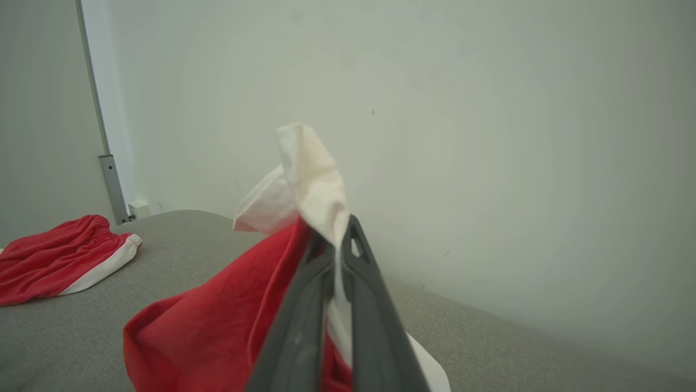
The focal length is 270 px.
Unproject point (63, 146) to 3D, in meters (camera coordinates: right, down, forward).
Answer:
(-0.894, -0.159, 0.802)

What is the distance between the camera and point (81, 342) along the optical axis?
254mm

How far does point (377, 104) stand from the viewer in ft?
1.584

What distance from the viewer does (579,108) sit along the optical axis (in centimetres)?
35.2

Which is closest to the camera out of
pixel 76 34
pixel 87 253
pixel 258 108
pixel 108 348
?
pixel 108 348

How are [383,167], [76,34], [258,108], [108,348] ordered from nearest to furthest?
[108,348] < [383,167] < [258,108] < [76,34]

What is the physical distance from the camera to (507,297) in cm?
45.9

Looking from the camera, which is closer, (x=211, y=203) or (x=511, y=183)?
(x=511, y=183)

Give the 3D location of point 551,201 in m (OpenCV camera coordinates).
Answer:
(0.306, 0.008, 0.395)

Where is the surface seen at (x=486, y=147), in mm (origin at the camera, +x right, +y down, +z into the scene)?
(219, -76, 418)

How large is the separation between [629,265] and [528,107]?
0.881ft

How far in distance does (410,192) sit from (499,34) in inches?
10.83

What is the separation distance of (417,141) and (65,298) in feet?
1.758

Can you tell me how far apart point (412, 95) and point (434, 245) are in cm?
27.1

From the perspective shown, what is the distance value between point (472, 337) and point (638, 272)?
0.933 feet

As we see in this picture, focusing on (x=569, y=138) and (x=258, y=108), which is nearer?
(x=569, y=138)

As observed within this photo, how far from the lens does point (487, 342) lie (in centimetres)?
29.9

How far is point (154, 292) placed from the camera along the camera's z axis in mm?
321

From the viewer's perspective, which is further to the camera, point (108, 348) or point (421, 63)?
point (421, 63)

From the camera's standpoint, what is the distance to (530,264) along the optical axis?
0.429 metres

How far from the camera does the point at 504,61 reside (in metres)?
0.379

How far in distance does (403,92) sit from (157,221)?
0.533 metres

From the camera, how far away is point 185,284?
33.6cm
